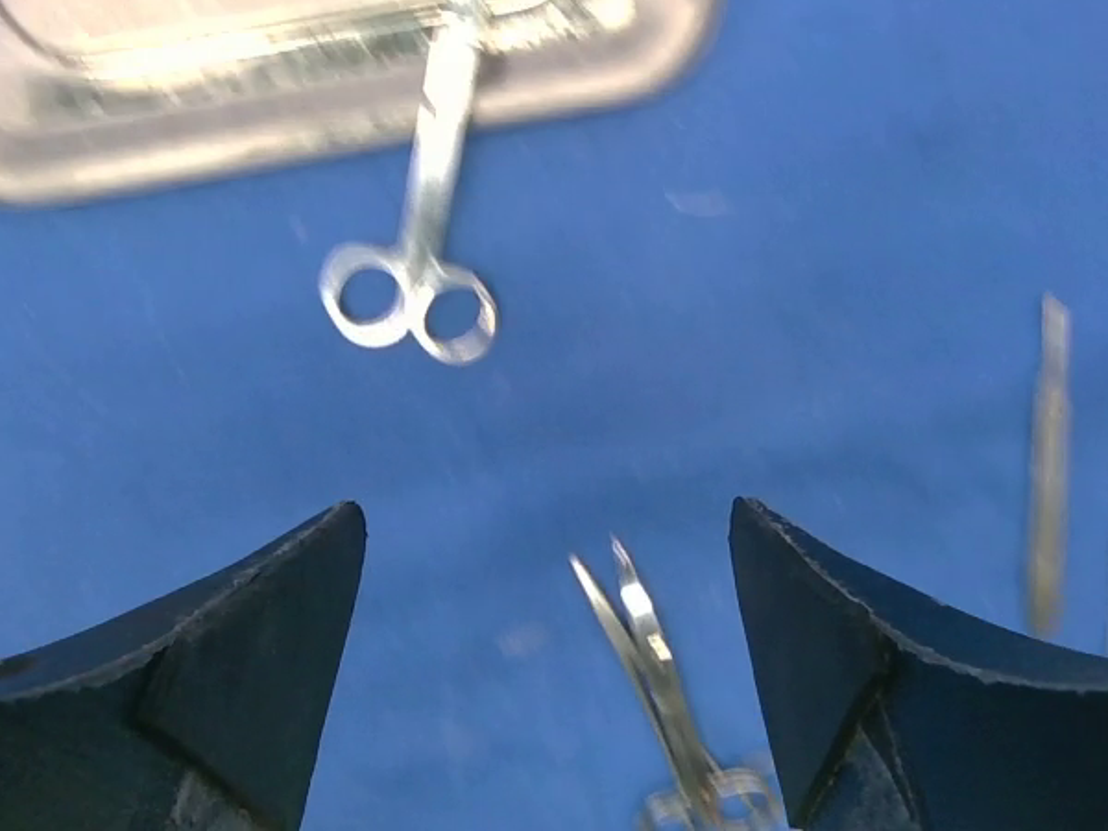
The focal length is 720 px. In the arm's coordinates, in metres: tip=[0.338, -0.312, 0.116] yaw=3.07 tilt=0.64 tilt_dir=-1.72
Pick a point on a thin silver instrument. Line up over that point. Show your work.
Thin silver instrument: pixel (414, 263)
Where the gripper would land: (543, 414)
Error right in the picture ≈ -0.040 m
Error up in the picture ≈ 0.049 m
Picture right, in the arm's axes = (cos(yaw), sin(yaw)) = (cos(3.07), sin(3.07)) = (-0.997, 0.072)
Picture up, in the arm's axes = (-sin(yaw), cos(yaw)) = (-0.072, -0.997)
Move = error right × picture right + error up × picture up = -0.040 × (-0.997, 0.072) + 0.049 × (-0.072, -0.997) = (0.036, -0.052) m
New position = tip + move = (0.338, -0.312) + (0.036, -0.052) = (0.374, -0.364) m
Length of the move = √(0.036² + (-0.052)²) = 0.063 m
Lined up to begin with (within 0.02 m)? 0.063 ≥ 0.02, so no
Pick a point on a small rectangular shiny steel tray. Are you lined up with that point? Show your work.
Small rectangular shiny steel tray: pixel (146, 63)
Where the gripper would land: (543, 414)
Error right in the picture ≈ -0.115 m
Error up in the picture ≈ 0.107 m
Picture right, in the arm's axes = (cos(yaw), sin(yaw)) = (cos(3.07), sin(3.07)) = (-0.997, 0.072)
Picture up, in the arm's axes = (-sin(yaw), cos(yaw)) = (-0.072, -0.997)
Move = error right × picture right + error up × picture up = -0.115 × (-0.997, 0.072) + 0.107 × (-0.072, -0.997) = (0.107, -0.115) m
New position = tip + move = (0.338, -0.312) + (0.107, -0.115) = (0.445, -0.427) m
Length of the move = √(0.107² + (-0.115)²) = 0.157 m
Lined up (within 0.02 m)? 0.157 ≥ 0.02, so no
